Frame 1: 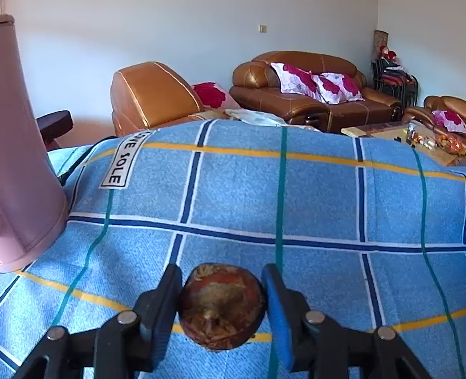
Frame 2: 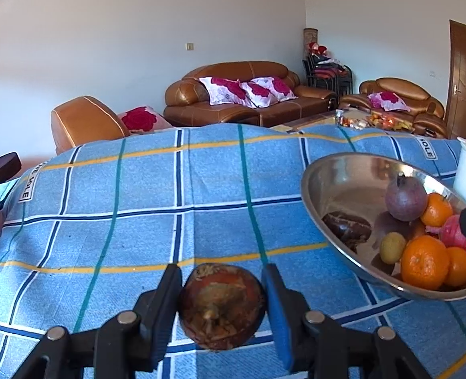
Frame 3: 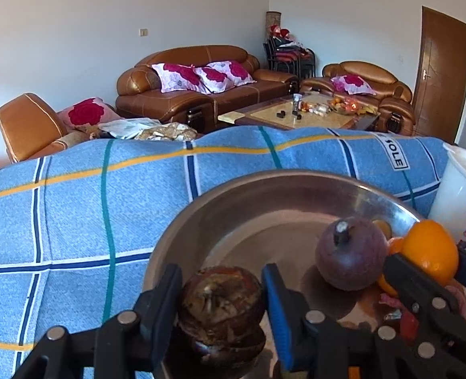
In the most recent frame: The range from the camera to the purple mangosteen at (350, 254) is 0.134 m.
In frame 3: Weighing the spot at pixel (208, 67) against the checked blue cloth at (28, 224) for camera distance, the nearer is the checked blue cloth at (28, 224).
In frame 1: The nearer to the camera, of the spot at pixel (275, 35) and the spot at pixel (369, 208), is the spot at pixel (369, 208).
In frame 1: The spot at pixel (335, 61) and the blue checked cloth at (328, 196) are 3.252 m apart.
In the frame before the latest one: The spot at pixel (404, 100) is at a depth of 2.655 m.
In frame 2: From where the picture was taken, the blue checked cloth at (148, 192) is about 0.279 m away.
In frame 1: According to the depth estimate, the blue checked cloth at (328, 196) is 0.208 m from the camera.
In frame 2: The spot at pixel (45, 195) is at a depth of 0.264 m.
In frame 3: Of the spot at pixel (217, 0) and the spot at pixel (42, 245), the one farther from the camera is the spot at pixel (217, 0).
